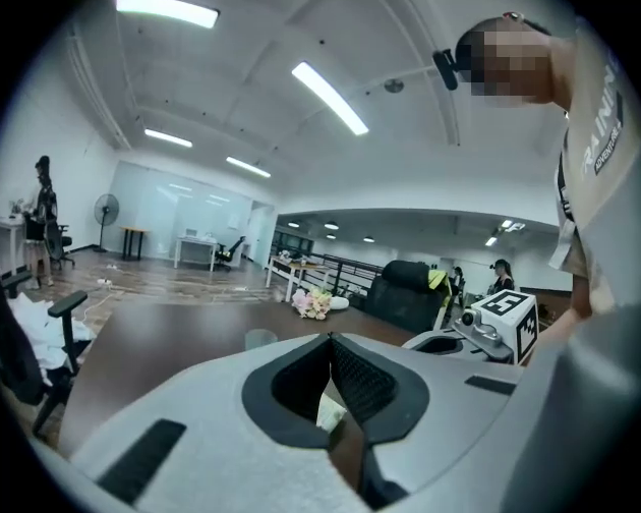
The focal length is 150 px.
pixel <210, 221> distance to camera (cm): 402.5
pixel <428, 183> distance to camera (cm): 215.4
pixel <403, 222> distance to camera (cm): 402.2
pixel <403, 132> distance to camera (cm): 224.3
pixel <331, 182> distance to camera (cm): 371.7
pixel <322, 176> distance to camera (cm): 396.6
